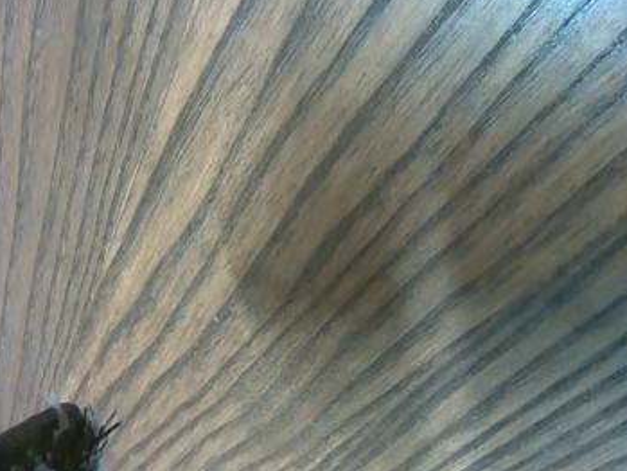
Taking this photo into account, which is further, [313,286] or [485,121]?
[313,286]

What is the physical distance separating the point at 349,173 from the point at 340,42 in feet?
0.073

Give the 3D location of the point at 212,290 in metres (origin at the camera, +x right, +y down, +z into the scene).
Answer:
(-0.022, 0.012, 0.137)

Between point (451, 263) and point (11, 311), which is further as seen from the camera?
point (11, 311)

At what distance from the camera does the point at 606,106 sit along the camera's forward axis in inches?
2.90

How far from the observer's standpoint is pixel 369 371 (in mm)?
123

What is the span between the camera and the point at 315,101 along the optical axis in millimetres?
98

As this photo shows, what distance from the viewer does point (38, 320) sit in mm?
187

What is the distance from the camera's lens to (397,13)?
8.3cm

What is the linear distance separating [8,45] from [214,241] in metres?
0.061

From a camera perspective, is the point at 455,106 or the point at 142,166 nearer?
the point at 455,106

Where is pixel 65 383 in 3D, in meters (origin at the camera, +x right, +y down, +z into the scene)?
(-0.078, 0.048, 0.200)

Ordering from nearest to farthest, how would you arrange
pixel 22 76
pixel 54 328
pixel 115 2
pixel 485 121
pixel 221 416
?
pixel 485 121
pixel 115 2
pixel 22 76
pixel 221 416
pixel 54 328

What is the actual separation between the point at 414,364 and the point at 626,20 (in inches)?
2.89

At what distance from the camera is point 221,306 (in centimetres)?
13.8

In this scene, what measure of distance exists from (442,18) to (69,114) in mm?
89

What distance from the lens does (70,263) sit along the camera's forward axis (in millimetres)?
162

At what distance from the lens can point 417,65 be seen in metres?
0.085

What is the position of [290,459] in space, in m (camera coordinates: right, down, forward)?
(-0.005, 0.058, 0.155)

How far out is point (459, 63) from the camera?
0.269 feet

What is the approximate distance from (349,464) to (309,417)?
15 millimetres

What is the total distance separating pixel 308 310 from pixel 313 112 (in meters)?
0.044

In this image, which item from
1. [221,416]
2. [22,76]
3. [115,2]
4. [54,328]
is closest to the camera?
[115,2]
